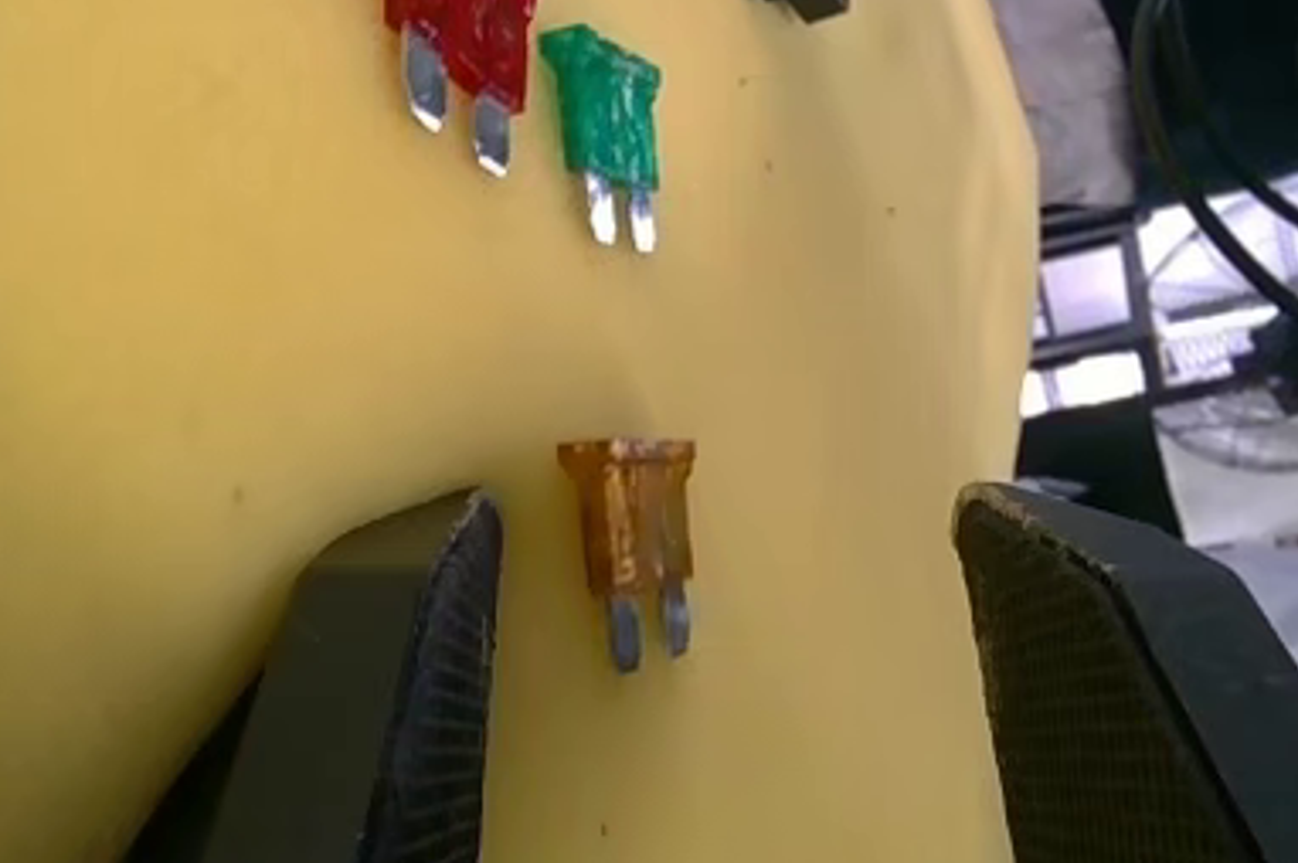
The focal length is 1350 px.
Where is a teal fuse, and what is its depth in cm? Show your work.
Position in the image: (609, 86)
Edges: (594, 31), (641, 251)
Apparent size = √((641 − 594)² + (251 − 31)²) = 225 px
True size ≈ 2.3 cm
Depth = focal length × true size / apparent size = 1350 × 2.3 / 225 = 13.8 cm
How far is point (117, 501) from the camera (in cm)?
7.2
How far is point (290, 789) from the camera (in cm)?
6.1
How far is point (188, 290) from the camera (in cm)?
8.0
